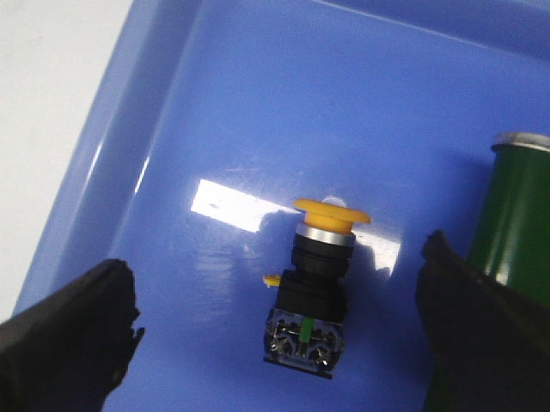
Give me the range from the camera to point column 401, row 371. 21.7 cm.
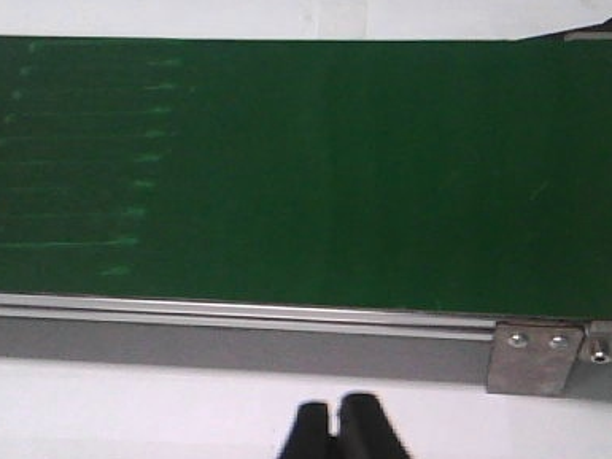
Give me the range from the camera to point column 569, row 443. 34.0 cm.
